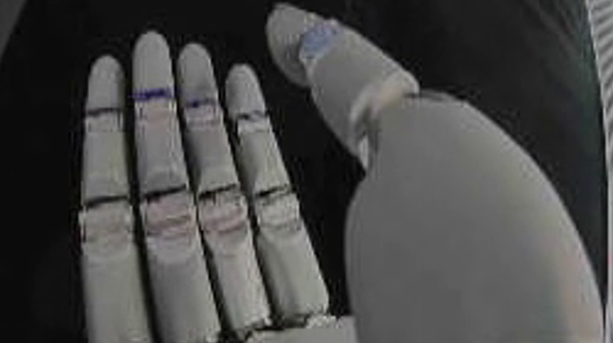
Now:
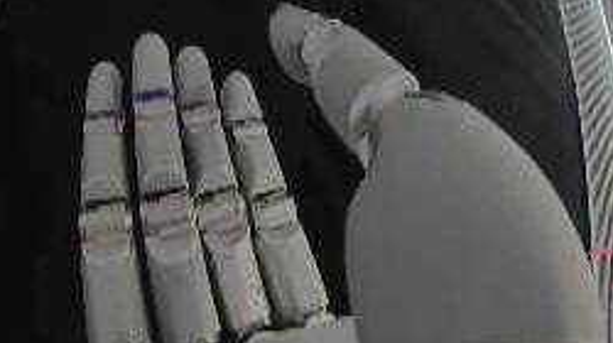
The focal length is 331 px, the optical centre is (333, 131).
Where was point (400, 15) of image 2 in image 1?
[432, 6]
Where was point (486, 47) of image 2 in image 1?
[514, 44]
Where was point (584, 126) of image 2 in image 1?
[607, 129]
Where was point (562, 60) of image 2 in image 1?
[589, 62]
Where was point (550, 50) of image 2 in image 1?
[577, 51]
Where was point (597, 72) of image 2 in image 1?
out of view
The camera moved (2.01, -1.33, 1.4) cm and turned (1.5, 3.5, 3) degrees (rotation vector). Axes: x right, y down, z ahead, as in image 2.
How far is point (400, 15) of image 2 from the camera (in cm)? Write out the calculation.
Same point in image 1: (432, 6)
Lens distortion: too large to triangulate
Depth ≈ 89.0 cm
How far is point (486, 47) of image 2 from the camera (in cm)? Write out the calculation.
Same point in image 1: (514, 44)
Lens distortion: too large to triangulate
Depth ≈ 107.8 cm
